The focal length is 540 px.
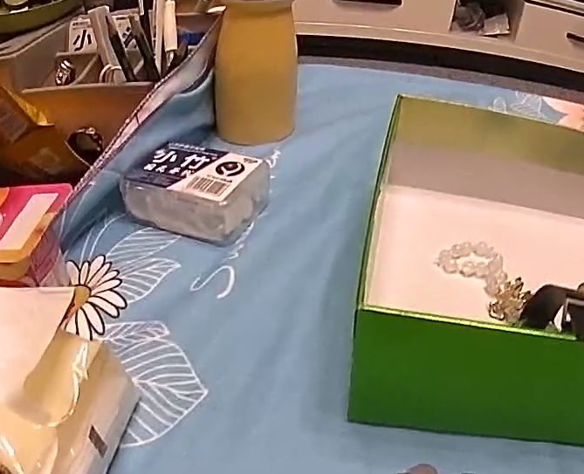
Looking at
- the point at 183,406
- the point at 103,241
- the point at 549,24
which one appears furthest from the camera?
the point at 549,24

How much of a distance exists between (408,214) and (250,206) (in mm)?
105

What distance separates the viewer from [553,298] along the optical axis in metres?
0.216

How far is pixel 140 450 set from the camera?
8.75 inches

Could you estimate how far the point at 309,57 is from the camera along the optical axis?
190.1 cm

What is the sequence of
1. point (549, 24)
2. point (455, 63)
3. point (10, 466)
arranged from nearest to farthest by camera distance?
point (10, 466), point (549, 24), point (455, 63)

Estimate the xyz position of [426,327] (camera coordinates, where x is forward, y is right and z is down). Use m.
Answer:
(0.186, 0.048, 0.032)

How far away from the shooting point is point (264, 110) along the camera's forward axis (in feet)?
1.411

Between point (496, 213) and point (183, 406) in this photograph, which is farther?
point (496, 213)

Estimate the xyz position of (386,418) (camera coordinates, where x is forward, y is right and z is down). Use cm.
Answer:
(22.5, 4.1, 8.0)

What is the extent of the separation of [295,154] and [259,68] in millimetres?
75

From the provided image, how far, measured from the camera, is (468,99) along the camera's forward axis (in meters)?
0.522

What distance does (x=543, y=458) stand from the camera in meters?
0.210

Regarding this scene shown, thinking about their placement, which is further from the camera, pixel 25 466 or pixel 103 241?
pixel 103 241

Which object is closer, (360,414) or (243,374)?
(360,414)

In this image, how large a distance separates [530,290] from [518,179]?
0.096m

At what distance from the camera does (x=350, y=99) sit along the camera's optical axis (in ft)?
1.648

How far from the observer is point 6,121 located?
34.1 cm

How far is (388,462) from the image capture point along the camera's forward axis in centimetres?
21.4

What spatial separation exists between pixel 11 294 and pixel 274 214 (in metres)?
0.187

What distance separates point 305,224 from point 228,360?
118 millimetres

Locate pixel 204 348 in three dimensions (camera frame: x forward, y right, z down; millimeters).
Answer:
(268, -45, 55)

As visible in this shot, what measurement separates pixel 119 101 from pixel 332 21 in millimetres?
1533
